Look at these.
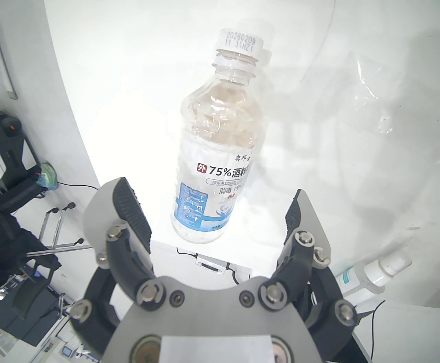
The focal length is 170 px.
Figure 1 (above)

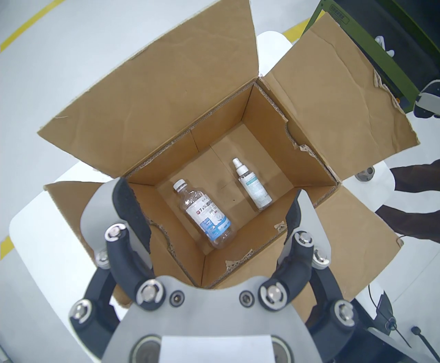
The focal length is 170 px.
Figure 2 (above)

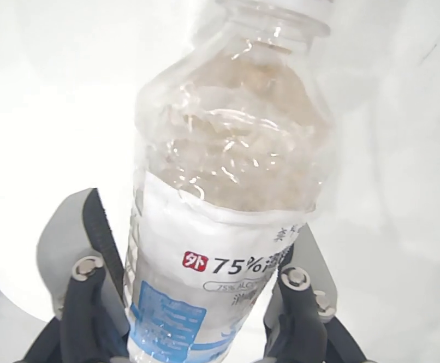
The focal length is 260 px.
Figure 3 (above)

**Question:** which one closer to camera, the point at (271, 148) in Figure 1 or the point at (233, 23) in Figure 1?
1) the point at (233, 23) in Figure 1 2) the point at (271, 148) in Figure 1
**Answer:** 1) the point at (233, 23) in Figure 1

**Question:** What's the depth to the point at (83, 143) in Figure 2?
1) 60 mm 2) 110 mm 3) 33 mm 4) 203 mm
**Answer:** 4) 203 mm

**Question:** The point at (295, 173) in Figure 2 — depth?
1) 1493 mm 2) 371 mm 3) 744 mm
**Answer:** 2) 371 mm

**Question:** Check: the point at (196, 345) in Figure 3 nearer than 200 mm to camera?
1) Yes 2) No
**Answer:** 1) Yes

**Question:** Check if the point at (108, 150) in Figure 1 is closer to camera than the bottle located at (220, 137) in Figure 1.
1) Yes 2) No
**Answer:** 2) No

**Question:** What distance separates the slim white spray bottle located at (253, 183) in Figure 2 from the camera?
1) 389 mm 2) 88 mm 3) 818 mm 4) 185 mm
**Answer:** 1) 389 mm

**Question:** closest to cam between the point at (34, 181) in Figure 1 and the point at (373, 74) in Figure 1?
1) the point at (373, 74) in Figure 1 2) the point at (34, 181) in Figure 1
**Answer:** 1) the point at (373, 74) in Figure 1

